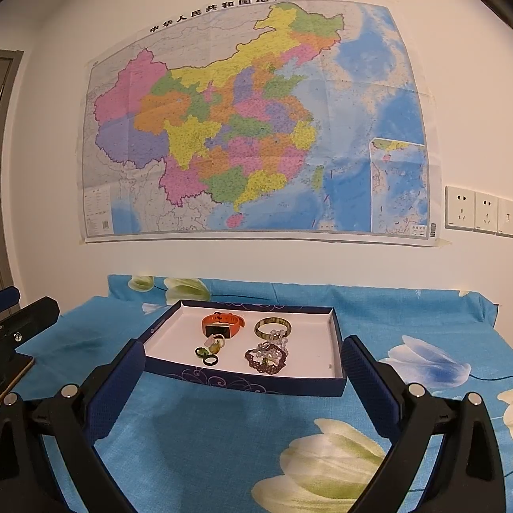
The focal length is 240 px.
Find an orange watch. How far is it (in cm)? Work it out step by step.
Position in the image: (225, 324)
Endpoints: (201, 323), (240, 327)
Span in the image = √((240 - 201)² + (327 - 323)²) = 39 px
True span ≈ 6.5 cm
Distance = focal length × true span / span in the image = 240 × 6.5 / 39 = 40.0 cm
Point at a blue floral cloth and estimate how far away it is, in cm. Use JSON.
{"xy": [186, 448], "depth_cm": 19.1}
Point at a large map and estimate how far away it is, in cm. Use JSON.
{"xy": [263, 118], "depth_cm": 40.7}
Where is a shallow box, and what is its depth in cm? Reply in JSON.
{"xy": [313, 369], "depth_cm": 30.0}
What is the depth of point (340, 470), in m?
0.150
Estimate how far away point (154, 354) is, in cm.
34.4
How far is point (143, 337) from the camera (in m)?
0.346
